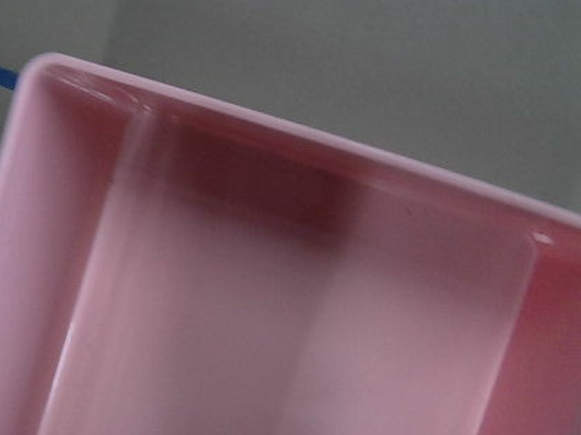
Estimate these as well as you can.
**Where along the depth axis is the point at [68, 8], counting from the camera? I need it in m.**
Approx. 0.344 meters

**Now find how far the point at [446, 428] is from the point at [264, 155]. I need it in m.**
Approx. 0.171 meters

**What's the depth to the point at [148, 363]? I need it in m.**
Approx. 0.349 meters

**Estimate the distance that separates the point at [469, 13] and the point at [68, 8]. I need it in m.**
Approx. 0.215 meters

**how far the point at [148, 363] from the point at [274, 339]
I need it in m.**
Approx. 0.070 meters

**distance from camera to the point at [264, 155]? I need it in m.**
Approx. 0.337 meters

